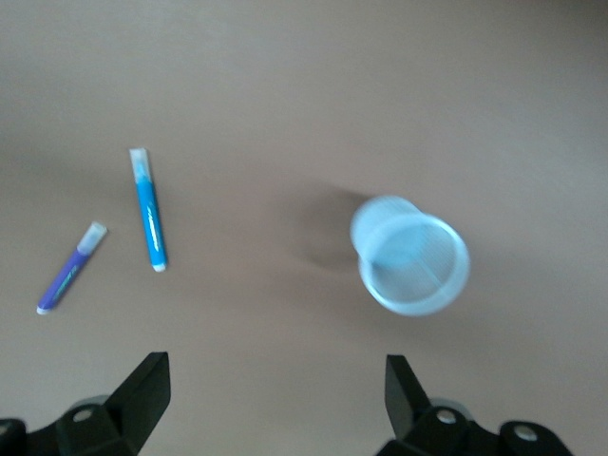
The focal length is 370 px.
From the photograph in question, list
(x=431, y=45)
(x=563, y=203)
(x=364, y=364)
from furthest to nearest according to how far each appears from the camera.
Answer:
(x=364, y=364), (x=563, y=203), (x=431, y=45)

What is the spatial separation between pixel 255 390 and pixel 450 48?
17.73 inches

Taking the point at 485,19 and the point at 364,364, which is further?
the point at 364,364

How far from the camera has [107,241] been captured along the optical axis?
0.411 m

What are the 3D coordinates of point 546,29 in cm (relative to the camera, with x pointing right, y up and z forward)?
(23.3, 19.3, 35.3)

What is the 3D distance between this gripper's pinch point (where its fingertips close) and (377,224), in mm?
194

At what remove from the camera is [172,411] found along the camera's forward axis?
1.568ft

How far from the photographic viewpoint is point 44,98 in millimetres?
366

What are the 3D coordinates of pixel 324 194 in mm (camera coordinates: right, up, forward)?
(20, 38, 397)

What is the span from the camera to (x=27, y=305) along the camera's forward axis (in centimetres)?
43.2

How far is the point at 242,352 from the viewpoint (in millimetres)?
454

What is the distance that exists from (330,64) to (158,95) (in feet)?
0.571

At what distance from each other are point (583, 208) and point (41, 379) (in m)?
0.682

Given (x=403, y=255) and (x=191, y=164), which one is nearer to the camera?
(x=191, y=164)

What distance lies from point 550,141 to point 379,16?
22.0 centimetres

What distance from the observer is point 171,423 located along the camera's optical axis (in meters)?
0.483

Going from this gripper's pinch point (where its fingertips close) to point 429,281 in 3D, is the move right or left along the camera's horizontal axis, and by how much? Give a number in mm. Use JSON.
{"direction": "right", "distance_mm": 132}

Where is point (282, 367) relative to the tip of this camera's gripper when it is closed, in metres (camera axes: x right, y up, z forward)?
(-0.019, -0.113, 0.296)

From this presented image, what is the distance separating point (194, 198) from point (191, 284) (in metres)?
0.103

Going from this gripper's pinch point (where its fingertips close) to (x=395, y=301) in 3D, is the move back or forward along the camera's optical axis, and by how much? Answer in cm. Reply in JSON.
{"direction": "forward", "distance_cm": 17.5}

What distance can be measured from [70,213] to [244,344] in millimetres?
247

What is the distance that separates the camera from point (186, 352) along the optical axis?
0.453m

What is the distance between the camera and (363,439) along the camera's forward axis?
49.4cm

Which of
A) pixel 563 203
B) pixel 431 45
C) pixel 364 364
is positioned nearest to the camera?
pixel 431 45

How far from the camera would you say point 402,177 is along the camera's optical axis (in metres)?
0.392

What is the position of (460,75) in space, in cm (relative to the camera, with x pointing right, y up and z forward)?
(15.3, 15.3, 36.4)
